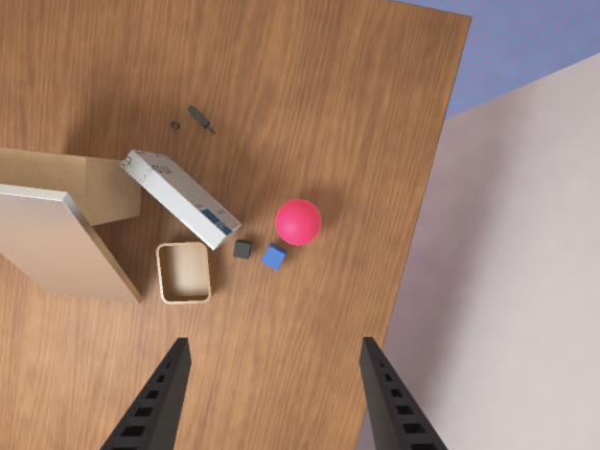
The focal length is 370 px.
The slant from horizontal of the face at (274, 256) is 1°.
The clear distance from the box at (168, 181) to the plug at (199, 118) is 5.8 cm.
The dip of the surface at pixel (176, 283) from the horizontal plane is 0°.
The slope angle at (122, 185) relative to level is 90°.
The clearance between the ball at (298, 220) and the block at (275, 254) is 1.5 cm.
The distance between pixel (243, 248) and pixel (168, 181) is 12.8 cm.
